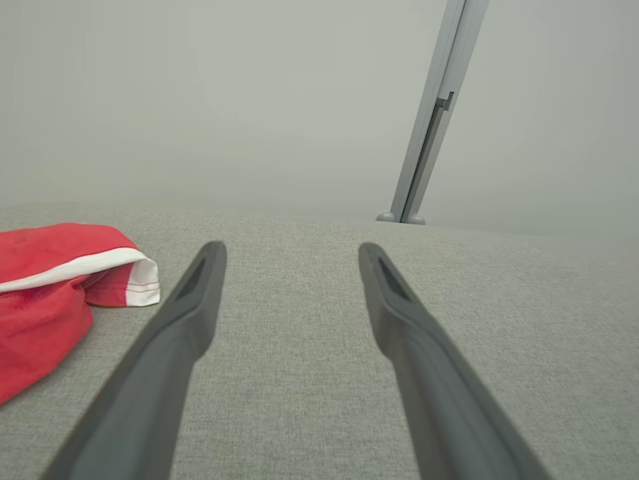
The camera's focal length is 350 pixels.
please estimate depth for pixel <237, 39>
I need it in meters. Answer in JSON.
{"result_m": 0.575}
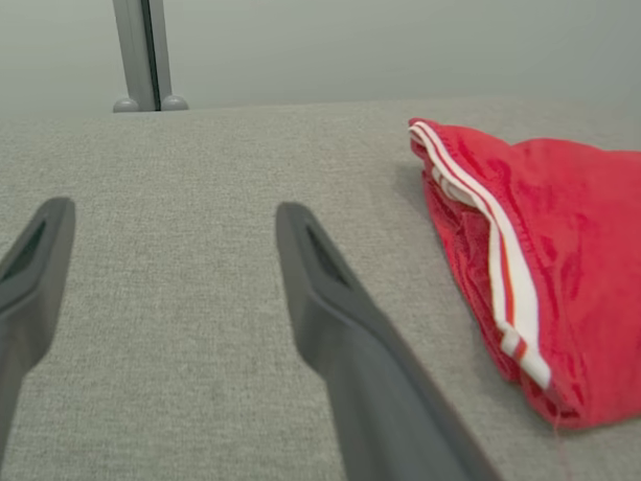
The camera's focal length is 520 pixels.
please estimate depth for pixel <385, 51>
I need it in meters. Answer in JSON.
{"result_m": 0.688}
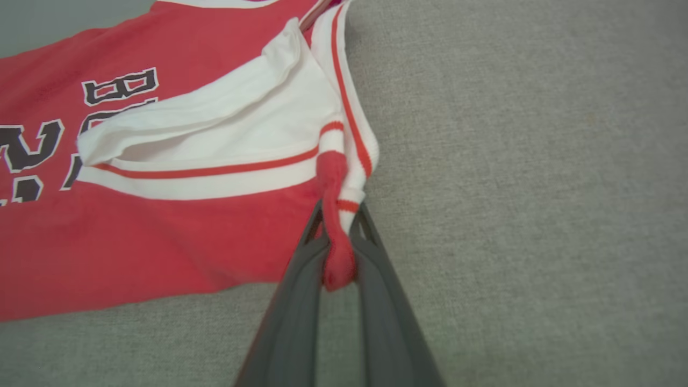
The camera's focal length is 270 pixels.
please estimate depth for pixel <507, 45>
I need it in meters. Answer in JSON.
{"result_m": 0.157}
